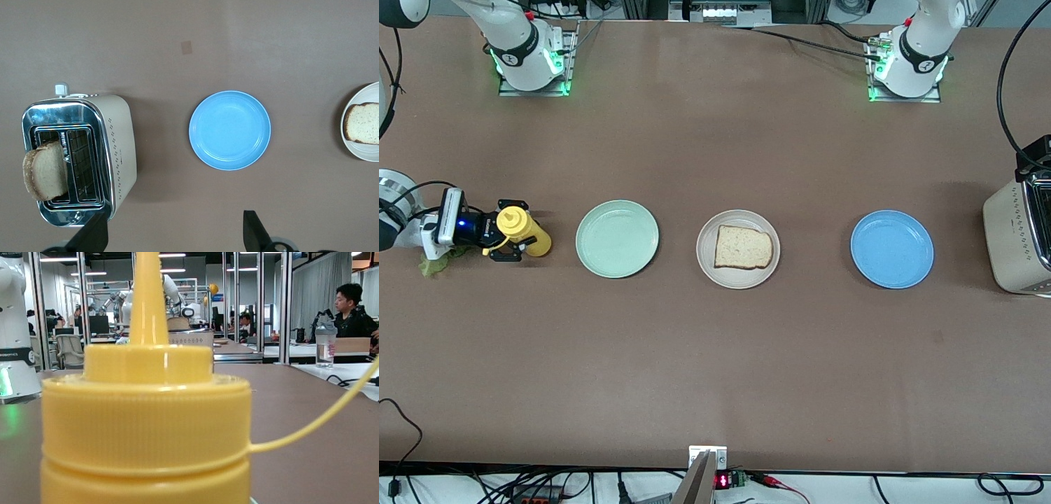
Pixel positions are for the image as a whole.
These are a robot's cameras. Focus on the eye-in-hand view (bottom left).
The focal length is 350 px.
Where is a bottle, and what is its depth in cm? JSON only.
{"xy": [149, 481], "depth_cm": 7.7}
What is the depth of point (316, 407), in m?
0.828
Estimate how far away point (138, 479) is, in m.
0.077
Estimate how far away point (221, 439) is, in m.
0.082
